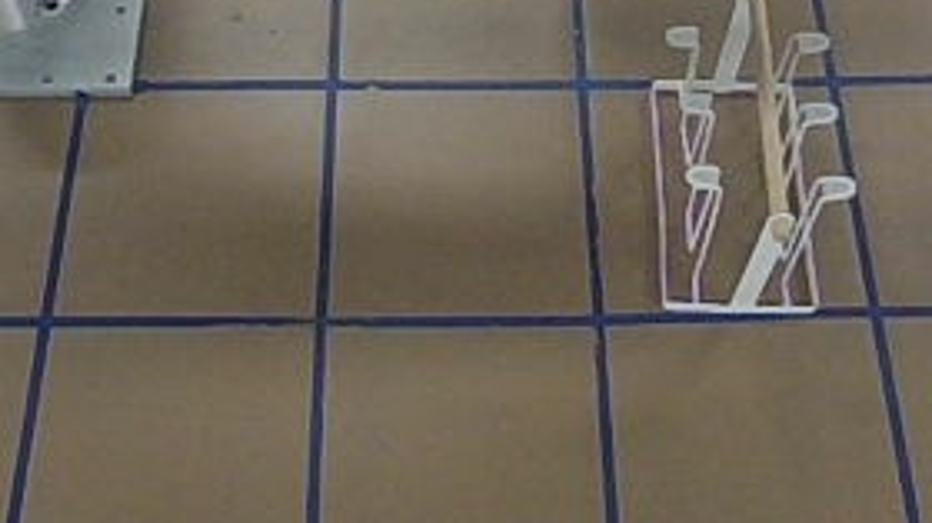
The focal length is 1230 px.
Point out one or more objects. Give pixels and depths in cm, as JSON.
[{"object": "white wire cup rack", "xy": [740, 198], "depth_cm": 111.5}]
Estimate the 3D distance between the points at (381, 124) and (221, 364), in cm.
26.8
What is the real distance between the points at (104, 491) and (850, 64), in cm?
78.0
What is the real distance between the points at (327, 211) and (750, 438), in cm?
41.4
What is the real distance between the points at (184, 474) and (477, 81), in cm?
44.9
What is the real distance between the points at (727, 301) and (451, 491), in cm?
28.7
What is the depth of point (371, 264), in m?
1.09
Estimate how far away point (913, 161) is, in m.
1.14
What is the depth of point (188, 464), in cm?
100.3
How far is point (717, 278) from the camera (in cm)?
107.6
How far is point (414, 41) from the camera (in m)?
1.21
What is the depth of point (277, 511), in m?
0.98
